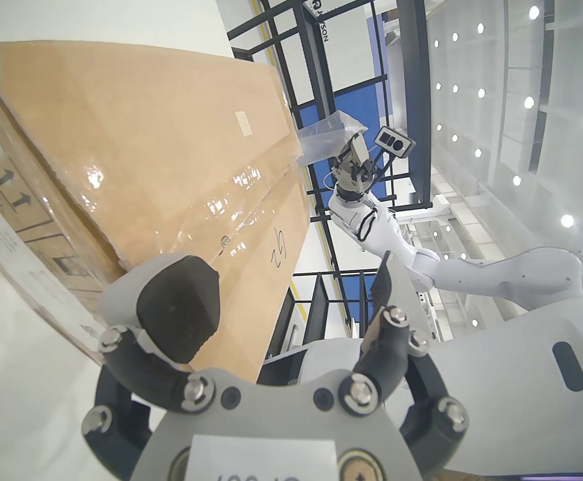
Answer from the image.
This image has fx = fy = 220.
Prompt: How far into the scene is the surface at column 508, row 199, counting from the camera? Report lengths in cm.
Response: 392 centimetres

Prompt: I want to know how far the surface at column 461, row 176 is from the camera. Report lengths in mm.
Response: 4779 millimetres

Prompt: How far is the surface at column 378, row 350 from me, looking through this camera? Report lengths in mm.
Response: 67 millimetres

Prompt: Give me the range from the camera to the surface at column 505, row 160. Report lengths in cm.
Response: 379 centimetres

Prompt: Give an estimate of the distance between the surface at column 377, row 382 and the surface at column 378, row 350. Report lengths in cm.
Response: 1 centimetre

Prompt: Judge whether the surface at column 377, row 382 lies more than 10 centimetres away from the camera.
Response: No

